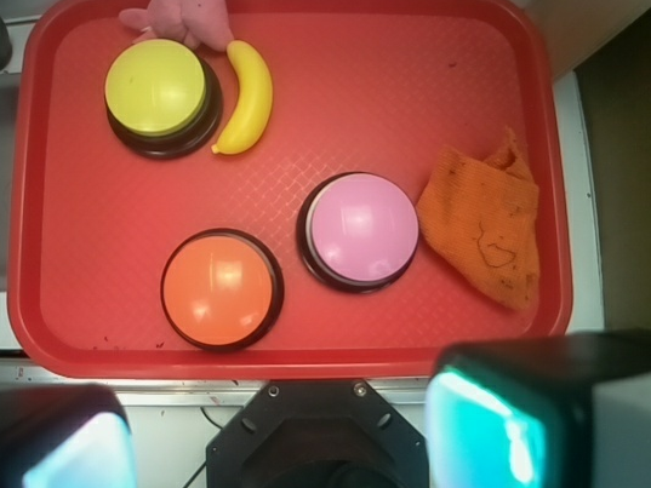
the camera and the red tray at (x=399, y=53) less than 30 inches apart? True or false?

True

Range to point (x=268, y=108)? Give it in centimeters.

30.5

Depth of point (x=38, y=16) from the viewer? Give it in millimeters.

317

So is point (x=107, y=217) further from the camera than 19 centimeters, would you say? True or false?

True

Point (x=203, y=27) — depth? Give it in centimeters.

29.9

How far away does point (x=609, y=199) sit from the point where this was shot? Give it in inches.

12.7

